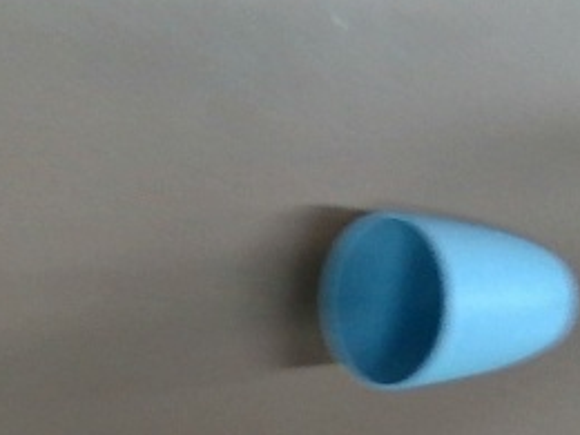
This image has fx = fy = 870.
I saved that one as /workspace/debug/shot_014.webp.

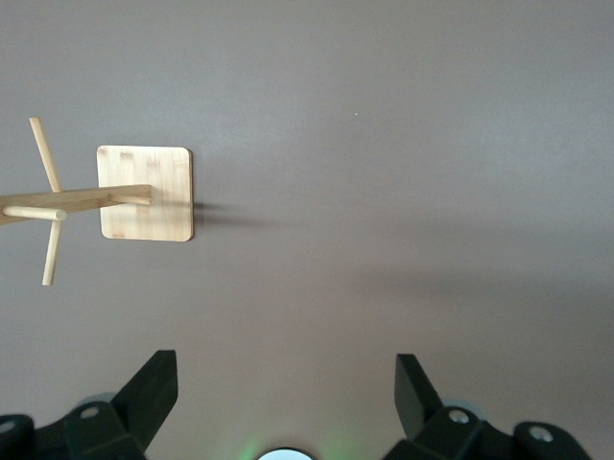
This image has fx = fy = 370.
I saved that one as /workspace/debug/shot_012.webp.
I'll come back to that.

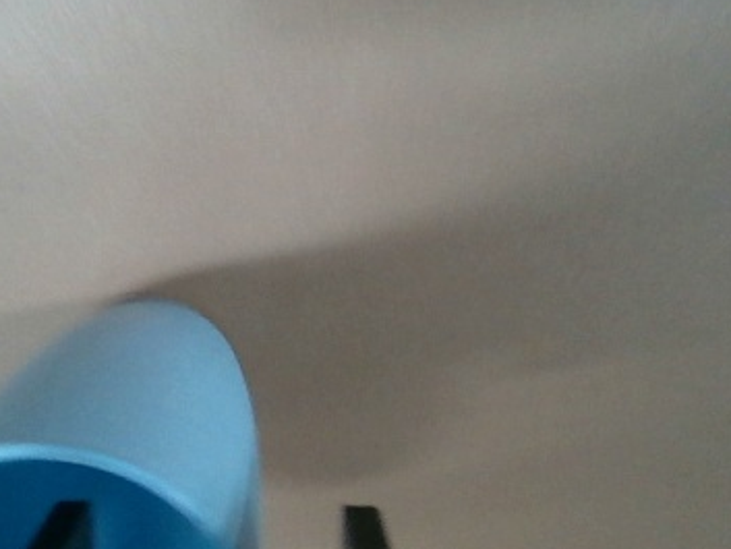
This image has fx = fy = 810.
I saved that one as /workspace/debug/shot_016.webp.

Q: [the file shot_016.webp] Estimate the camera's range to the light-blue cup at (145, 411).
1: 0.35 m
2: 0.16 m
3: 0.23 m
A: 2: 0.16 m
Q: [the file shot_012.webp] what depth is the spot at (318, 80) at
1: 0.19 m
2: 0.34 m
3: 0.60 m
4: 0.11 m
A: 3: 0.60 m
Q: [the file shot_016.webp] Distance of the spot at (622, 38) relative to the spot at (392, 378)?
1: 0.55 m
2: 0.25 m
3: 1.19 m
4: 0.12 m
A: 4: 0.12 m
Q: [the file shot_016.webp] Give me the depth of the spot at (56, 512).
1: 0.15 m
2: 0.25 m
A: 1: 0.15 m
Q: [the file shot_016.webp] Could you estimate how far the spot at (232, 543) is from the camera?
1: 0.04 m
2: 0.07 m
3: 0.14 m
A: 3: 0.14 m
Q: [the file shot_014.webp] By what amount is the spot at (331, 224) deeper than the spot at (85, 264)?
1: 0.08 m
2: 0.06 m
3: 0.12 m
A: 2: 0.06 m
